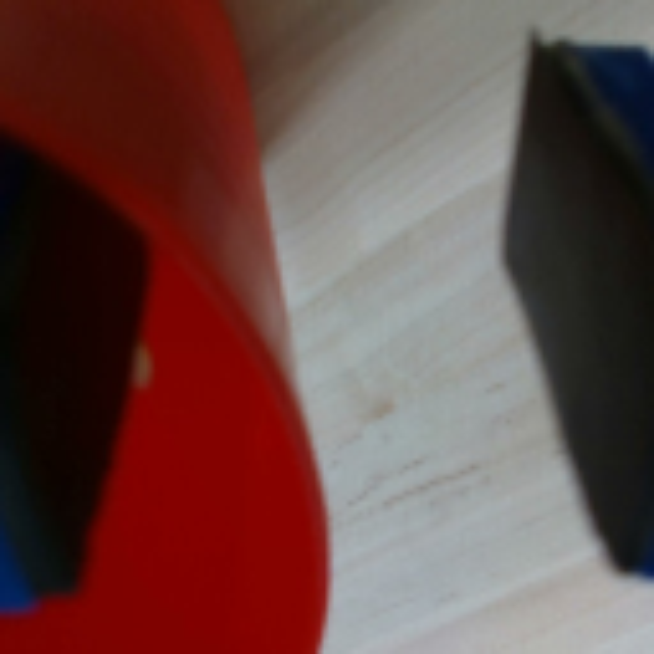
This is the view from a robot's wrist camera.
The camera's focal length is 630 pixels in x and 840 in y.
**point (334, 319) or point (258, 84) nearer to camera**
point (258, 84)

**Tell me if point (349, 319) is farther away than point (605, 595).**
No

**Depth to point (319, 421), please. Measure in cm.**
15.6

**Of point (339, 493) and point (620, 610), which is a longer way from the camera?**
point (620, 610)

